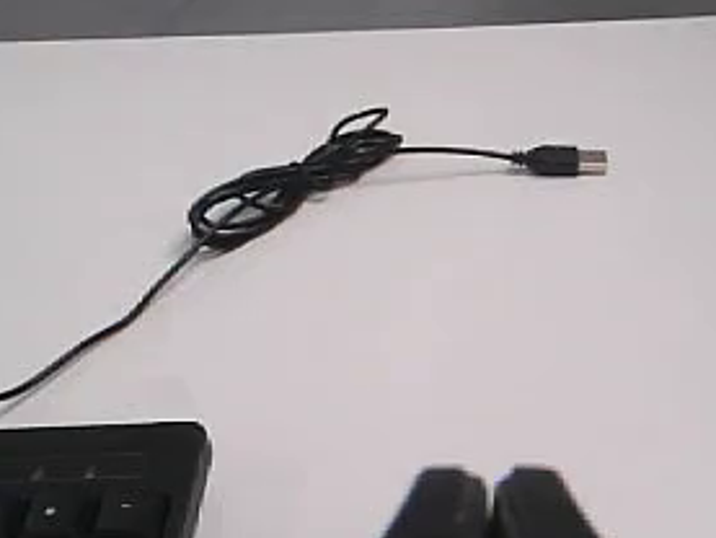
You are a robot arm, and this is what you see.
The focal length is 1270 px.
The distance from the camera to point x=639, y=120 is 581 mm.
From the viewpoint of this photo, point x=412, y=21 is 1161 mm away.
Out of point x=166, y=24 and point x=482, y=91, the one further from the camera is point x=166, y=24.
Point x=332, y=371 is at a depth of 437 mm.
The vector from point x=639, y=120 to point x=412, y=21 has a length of 607 mm.
